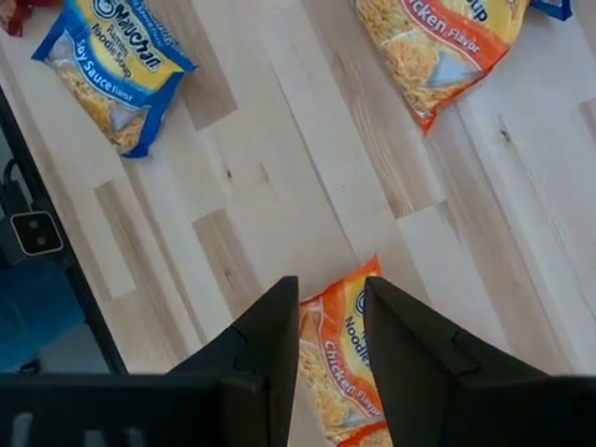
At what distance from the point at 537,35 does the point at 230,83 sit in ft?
0.812

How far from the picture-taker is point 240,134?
366 millimetres

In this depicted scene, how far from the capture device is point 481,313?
0.332 metres

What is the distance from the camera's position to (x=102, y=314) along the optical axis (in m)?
0.422

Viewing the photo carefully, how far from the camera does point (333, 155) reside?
347 mm

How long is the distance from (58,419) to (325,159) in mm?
326

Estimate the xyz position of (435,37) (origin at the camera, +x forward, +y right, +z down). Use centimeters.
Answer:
(28.0, 9.5, -12.9)

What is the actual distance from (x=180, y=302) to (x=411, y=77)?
0.958 feet

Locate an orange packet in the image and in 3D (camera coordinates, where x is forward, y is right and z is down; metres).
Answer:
(342,361), at (0.315, 0.034, 0.108)

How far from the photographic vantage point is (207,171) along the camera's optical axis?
377 millimetres

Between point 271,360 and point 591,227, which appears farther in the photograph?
point 591,227

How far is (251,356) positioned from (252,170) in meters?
0.312

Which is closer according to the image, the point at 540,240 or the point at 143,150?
the point at 540,240

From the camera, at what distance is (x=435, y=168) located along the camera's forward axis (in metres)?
0.328

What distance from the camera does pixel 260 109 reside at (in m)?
0.359

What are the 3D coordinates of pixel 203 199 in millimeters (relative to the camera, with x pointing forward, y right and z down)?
(382, -90, -23)

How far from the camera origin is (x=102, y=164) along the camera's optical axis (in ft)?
1.323

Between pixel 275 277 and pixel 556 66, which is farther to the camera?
pixel 275 277
